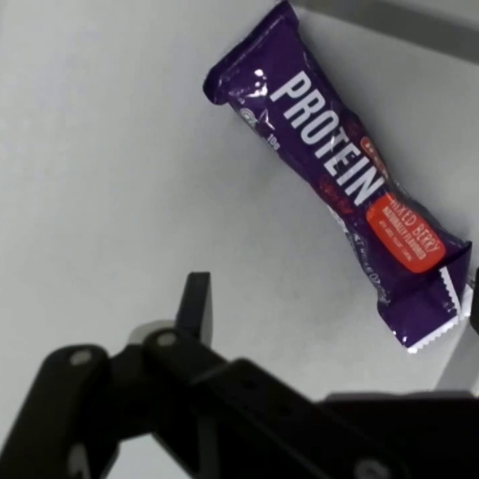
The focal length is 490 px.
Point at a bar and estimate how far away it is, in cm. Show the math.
Location: (336, 177)
Edge pixels: (241, 41), (452, 324)
Apparent size = √((452 − 241)² + (324 − 41)²) = 353 px
Physical size ≈ 14.7 cm
Depth = focal length × physical size / apparent size = 490 × 14.7 / 353 = 20.4 cm
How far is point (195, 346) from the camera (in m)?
0.109
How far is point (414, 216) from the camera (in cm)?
19.3
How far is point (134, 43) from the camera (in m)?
0.224
